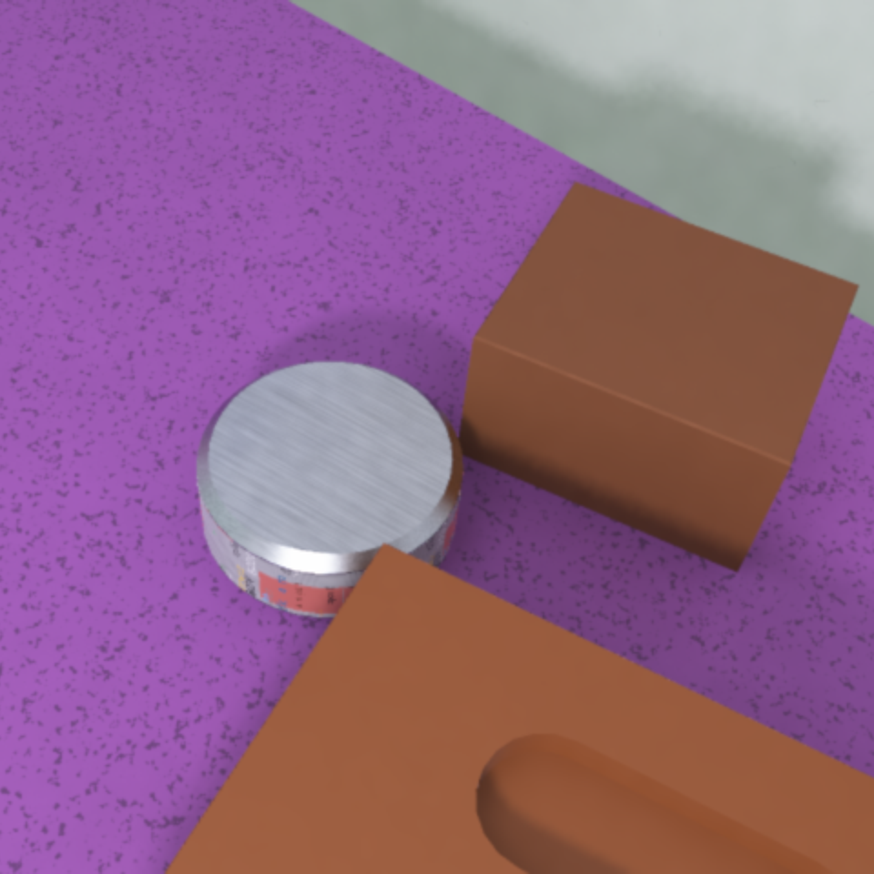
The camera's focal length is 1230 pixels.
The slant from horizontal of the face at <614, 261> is 0°.
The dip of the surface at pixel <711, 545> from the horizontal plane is 90°.
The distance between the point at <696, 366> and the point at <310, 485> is 0.13 m.
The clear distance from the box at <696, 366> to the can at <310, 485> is 0.01 m.
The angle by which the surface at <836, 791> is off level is 0°.
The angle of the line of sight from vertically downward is 39°.
